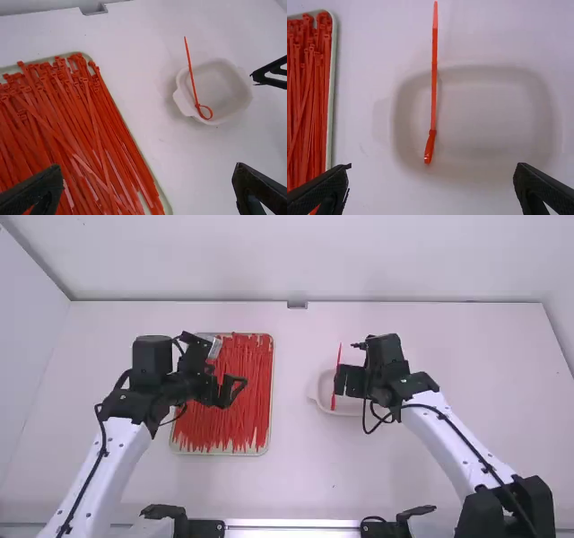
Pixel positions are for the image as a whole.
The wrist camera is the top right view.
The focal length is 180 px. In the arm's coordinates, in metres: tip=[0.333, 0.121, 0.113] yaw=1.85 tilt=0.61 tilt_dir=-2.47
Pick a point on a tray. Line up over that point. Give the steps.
Tray: at (331, 116)
Going straight down, the gripper lands at: (461, 147)
Error right in the image: about -0.209 m
Error up in the image: about 0.044 m
Image right, in the arm's axes = (cos(yaw), sin(yaw)) = (cos(1.85), sin(1.85)) = (-0.276, 0.961)
Image up, in the arm's axes = (-sin(yaw), cos(yaw)) = (-0.961, -0.276)
Move = error right * image right + error up * image up = -0.209 * (-0.276, 0.961) + 0.044 * (-0.961, -0.276) = (0.015, -0.213) m
Target = tip + move = (0.333, 0.121) + (0.015, -0.213) = (0.348, -0.092) m
Length of the move = sqrt(0.015^2 + (-0.213)^2) = 0.214 m
Lined up before the move (within 0.02 m)? 0.214 >= 0.02, so no
